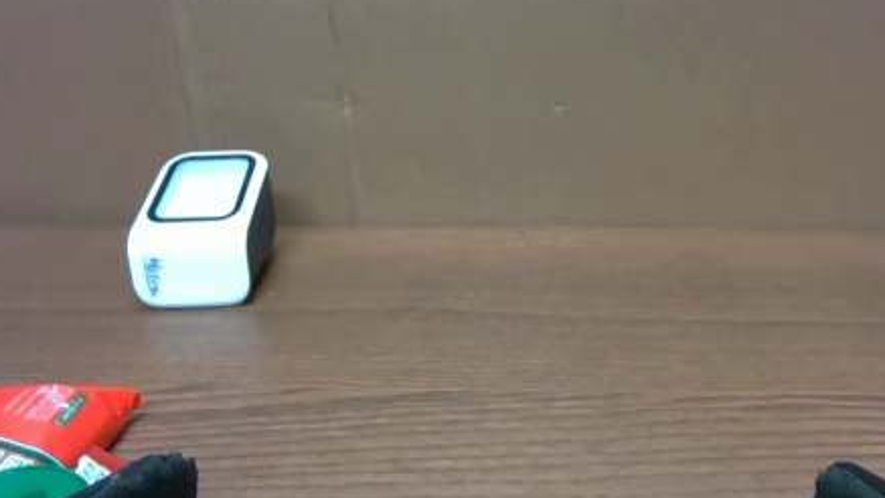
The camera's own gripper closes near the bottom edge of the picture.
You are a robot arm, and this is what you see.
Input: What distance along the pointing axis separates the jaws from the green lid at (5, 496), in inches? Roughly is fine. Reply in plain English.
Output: The green lid at (5, 496) lies ahead of the gripper tips, along the gripper axis, by 4 inches.
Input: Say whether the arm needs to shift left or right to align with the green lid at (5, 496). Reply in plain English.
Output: For alignment with the green lid at (5, 496), the direction of travel is left.
